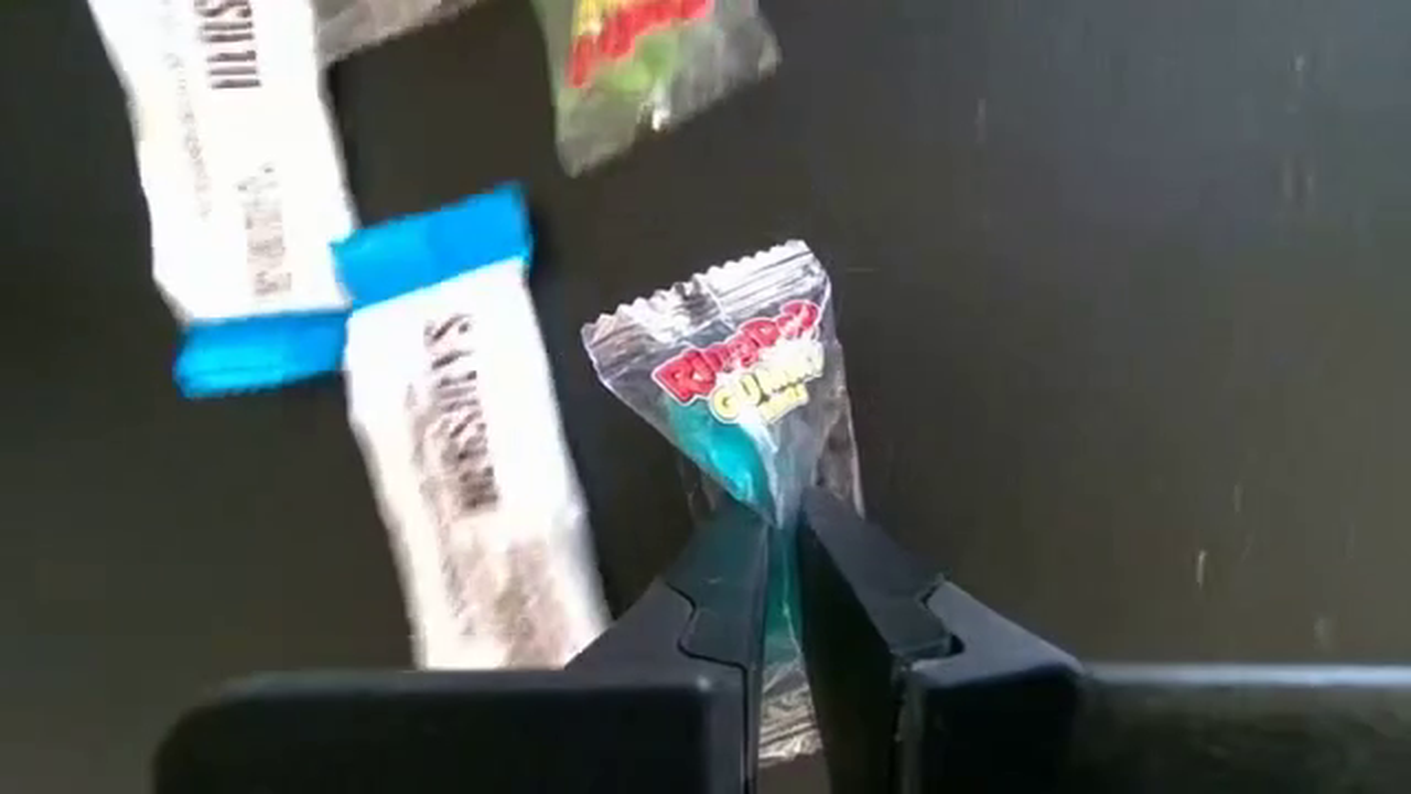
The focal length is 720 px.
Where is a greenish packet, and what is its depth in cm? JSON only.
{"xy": [658, 51], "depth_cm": 10.7}
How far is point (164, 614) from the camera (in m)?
0.14
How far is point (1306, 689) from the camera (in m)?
0.04
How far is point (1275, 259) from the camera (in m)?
0.10
